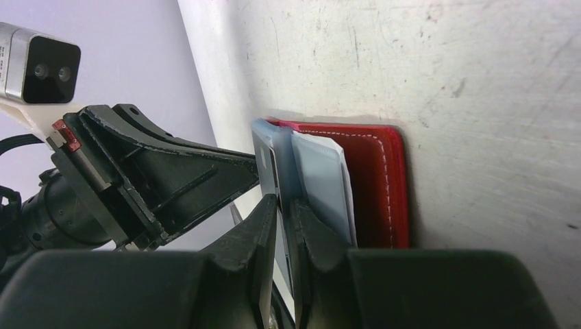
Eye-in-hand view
viewer distance to the spot at [437, 231]: 7.5 cm
closer to viewer the spot at [470, 230] vs the spot at [329, 171]: the spot at [470, 230]
distance from camera to the spot at [153, 22]: 63.2 cm
distance camera to the spot at [316, 211]: 12.2 cm
camera range to the spot at [327, 247]: 8.2 cm
the spot at [33, 114] camera range: 17.8 cm
